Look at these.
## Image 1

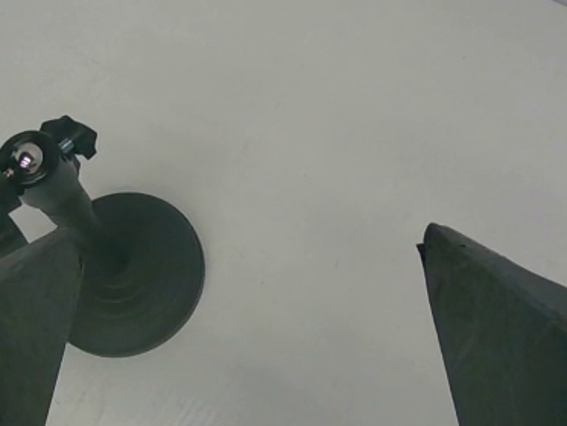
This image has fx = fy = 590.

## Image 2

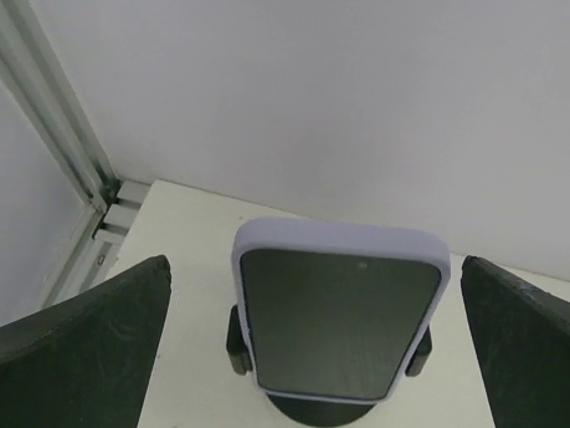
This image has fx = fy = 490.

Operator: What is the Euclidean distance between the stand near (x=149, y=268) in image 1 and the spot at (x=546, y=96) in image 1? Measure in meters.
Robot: The Euclidean distance from the stand near (x=149, y=268) in image 1 to the spot at (x=546, y=96) in image 1 measures 0.331 m.
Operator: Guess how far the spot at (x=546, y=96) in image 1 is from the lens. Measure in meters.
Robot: The camera is separated from the spot at (x=546, y=96) in image 1 by 0.469 m.
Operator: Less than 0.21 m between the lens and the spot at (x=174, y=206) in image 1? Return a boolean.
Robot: false
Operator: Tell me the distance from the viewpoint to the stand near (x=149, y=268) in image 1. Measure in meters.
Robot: The stand near (x=149, y=268) in image 1 is at a depth of 0.394 m.
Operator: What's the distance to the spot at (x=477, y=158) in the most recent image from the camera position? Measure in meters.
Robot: The spot at (x=477, y=158) in the most recent image is at a depth of 0.337 m.
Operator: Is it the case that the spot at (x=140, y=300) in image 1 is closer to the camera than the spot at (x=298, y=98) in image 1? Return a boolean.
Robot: true
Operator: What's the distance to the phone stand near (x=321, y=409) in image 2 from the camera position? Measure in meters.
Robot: The distance from the camera to the phone stand near (x=321, y=409) in image 2 is 0.376 m.
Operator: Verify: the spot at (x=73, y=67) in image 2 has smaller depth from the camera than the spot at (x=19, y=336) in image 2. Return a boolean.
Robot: false
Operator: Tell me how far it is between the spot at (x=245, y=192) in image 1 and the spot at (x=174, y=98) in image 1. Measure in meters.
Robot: The vector from the spot at (x=245, y=192) in image 1 to the spot at (x=174, y=98) in image 1 has a length of 0.101 m.
